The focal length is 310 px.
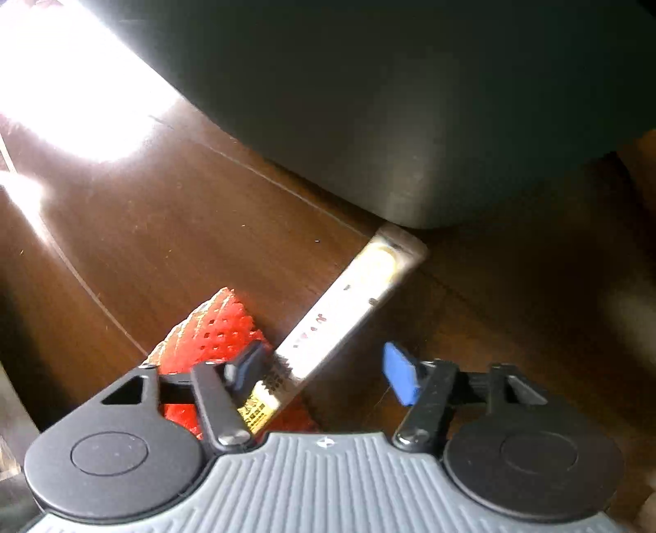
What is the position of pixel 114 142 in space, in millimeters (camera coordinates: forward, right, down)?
(208, -184, -114)

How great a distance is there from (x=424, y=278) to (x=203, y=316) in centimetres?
13.3

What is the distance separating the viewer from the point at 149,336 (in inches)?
7.61

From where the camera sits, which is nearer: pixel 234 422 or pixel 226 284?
pixel 234 422

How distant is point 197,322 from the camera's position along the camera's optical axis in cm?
16.4

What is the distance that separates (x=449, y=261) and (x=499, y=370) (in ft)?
0.333

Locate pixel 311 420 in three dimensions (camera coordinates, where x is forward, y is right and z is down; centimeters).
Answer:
(17.3, -0.6, 9.1)

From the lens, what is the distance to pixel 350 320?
0.161 metres

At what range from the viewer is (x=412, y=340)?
0.178 metres

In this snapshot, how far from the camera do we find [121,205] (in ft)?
0.662

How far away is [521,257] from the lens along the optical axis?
17.5 centimetres

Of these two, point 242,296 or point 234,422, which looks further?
point 242,296

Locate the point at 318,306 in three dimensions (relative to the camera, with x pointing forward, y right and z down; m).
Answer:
(0.170, -0.002, 0.019)

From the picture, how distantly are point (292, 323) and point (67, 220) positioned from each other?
0.232m

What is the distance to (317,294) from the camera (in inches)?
7.16

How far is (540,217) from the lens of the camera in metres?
0.176

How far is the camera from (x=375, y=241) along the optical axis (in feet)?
0.567

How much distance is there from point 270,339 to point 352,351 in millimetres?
51

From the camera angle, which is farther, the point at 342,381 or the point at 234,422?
the point at 342,381

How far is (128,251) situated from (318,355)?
0.532 ft

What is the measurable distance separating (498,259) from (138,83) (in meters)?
0.338
